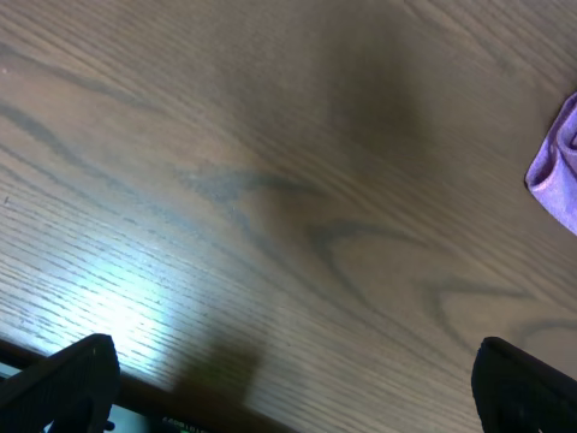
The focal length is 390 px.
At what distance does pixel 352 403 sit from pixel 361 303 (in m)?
0.08

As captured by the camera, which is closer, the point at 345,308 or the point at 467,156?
the point at 345,308

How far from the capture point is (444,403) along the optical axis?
334 mm

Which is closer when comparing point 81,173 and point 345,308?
point 81,173

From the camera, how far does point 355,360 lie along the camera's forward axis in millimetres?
322

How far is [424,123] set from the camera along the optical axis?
34.2cm

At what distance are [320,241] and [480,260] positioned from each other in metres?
0.15

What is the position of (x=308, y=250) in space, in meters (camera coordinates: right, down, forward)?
(0.016, 0.028, 0.319)

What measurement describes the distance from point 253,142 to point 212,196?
0.05m

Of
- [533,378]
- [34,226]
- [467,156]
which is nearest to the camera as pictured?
[533,378]

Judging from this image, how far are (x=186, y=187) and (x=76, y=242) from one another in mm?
90

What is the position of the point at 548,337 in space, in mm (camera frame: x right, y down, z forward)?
(239, 111, 354)

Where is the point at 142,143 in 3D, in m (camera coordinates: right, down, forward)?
(-0.112, -0.056, 0.299)

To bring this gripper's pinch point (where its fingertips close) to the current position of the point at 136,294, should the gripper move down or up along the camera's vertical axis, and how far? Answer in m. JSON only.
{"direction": "down", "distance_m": 0.025}

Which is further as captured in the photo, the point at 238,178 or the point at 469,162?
the point at 469,162

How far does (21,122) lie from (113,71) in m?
0.08

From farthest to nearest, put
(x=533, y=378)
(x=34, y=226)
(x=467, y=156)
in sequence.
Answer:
(x=467, y=156)
(x=34, y=226)
(x=533, y=378)

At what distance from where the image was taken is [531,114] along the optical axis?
1.183 feet

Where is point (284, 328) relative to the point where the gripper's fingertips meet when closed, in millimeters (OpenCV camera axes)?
(-3, 56, 217)

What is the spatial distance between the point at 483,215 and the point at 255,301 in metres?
0.22

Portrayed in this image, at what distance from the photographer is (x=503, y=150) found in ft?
1.16

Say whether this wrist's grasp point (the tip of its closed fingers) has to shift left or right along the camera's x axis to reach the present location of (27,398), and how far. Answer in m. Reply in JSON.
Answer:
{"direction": "left", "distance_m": 0.044}

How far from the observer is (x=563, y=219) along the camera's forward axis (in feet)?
1.18

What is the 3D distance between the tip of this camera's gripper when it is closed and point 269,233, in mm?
220

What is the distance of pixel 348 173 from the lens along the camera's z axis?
0.33m

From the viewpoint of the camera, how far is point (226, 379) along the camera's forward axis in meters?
0.30

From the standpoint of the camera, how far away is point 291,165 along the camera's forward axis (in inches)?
12.57
